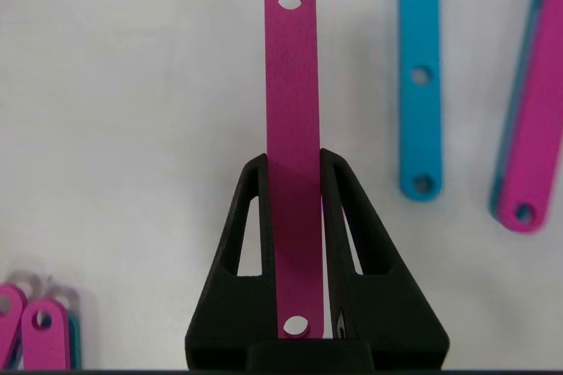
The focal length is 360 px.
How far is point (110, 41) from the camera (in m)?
0.179
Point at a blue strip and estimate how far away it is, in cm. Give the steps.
Position in the image: (424, 36)
Edges: (399, 89), (441, 88)
Apparent size = sqrt((441 - 399)^2 + (89 - 88)^2) = 42 px
Real size ≈ 1.9 cm
Distance from the camera = focal length * real size / apparent size = 360 * 1.9 / 42 = 16.3 cm
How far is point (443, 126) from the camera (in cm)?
17.1
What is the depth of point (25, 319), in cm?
16.1
